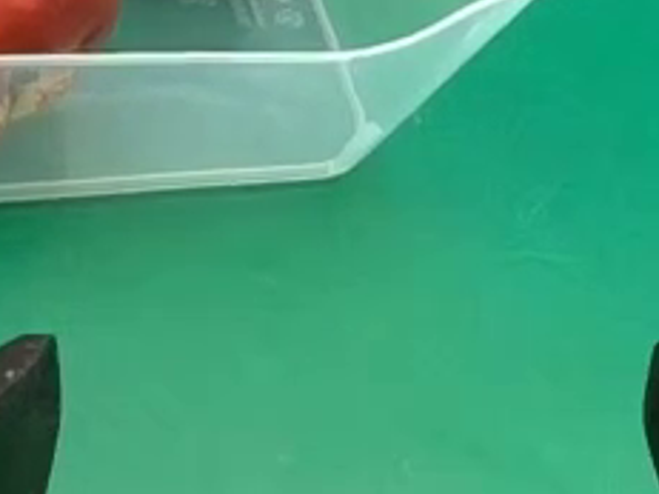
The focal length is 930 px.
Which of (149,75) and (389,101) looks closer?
(149,75)

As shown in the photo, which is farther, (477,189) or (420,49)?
(477,189)

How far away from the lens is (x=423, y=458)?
21.9cm

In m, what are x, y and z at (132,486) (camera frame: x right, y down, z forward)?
(-0.041, 0.049, 0.187)

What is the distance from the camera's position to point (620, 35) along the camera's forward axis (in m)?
0.33

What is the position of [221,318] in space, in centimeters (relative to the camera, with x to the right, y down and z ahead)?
(-2.6, 1.7, 21.5)

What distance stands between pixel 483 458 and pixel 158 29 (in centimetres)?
13.9

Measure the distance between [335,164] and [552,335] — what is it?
0.07 meters

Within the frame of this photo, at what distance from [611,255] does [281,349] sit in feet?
0.37

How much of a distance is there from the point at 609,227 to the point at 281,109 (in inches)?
4.89

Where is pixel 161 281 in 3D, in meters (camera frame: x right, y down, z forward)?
(-0.039, 0.008, 0.213)

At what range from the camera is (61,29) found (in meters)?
0.17

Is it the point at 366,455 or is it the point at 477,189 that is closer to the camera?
the point at 366,455

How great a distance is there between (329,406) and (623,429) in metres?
0.08

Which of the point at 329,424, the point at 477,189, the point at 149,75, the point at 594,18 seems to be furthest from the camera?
the point at 594,18

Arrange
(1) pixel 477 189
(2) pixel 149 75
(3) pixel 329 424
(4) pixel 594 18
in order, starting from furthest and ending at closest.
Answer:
1. (4) pixel 594 18
2. (1) pixel 477 189
3. (3) pixel 329 424
4. (2) pixel 149 75

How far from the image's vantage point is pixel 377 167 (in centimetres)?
25.6

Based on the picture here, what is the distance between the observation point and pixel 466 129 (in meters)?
0.28

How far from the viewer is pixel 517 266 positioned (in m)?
0.26

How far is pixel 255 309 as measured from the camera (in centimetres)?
21.9

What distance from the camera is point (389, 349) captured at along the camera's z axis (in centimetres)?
22.9

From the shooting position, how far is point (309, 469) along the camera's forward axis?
20.5 centimetres

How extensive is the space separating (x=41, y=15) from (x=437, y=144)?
0.442ft
